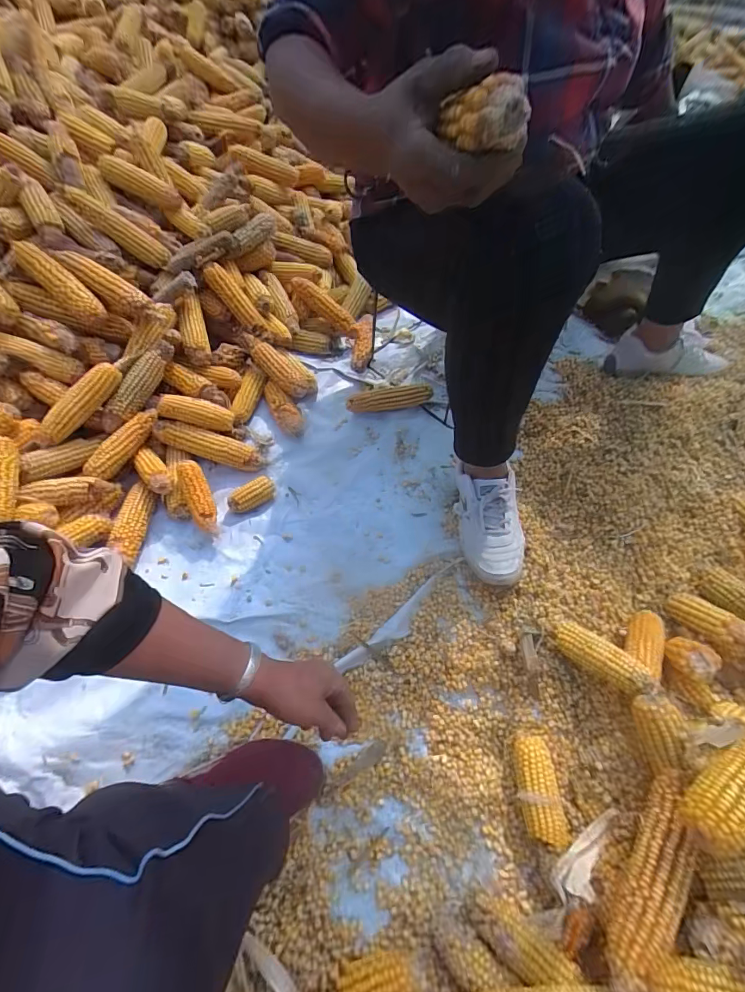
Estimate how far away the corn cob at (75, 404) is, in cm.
74.2
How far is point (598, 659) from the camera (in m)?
0.549
